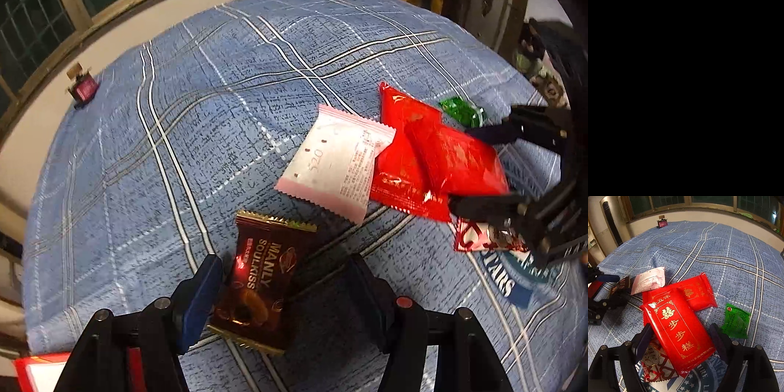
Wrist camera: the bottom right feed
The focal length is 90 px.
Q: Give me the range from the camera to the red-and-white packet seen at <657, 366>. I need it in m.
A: 0.080
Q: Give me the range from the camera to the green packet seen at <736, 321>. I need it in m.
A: 0.106
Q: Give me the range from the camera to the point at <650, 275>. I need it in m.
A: 0.155
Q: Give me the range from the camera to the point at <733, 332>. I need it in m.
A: 0.099
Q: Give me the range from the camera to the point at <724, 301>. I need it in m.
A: 0.136
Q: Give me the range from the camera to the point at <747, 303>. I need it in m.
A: 0.126
